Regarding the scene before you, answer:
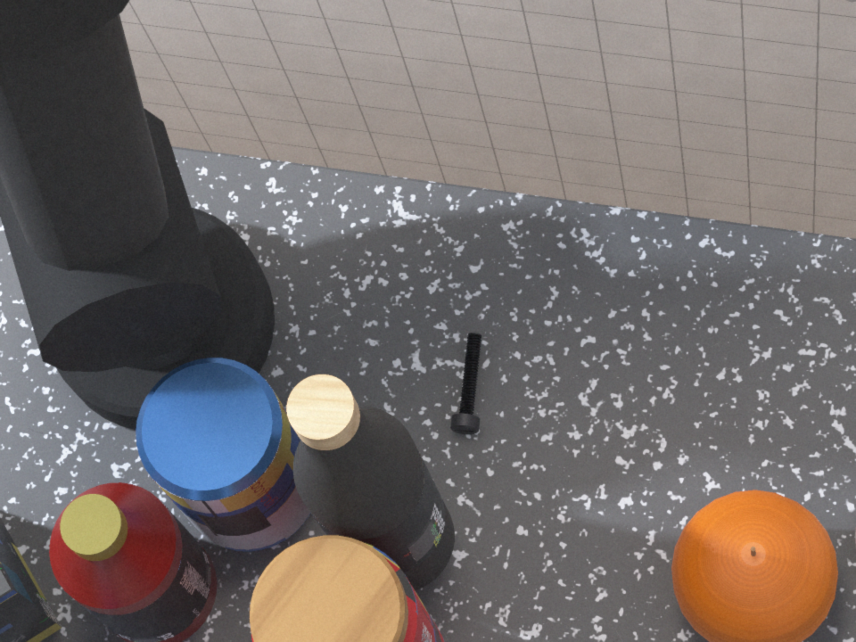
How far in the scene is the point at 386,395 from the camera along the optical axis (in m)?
1.323

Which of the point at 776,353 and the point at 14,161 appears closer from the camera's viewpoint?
the point at 14,161

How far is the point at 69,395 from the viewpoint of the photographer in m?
1.349

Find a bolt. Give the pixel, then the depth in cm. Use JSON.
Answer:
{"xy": [468, 390], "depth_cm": 130.6}

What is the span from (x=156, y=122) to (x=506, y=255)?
8.57 inches

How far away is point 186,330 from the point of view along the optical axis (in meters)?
1.236

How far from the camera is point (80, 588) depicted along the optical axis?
3.953 ft

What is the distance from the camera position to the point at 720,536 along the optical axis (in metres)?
1.198

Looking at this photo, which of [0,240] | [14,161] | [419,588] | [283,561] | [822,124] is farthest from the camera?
[822,124]

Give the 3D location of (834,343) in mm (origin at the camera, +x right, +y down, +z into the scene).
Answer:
(215, 12, 1298)

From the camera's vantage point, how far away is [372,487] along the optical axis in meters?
1.137

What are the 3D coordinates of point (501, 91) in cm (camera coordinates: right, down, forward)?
(4.7, -14.7, 157.0)

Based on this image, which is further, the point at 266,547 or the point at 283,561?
the point at 266,547

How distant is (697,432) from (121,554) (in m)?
0.312

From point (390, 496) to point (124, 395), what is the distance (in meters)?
0.218

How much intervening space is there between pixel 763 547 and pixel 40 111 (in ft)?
1.361

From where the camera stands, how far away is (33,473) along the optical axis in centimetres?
133.6

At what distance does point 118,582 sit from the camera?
1198 mm
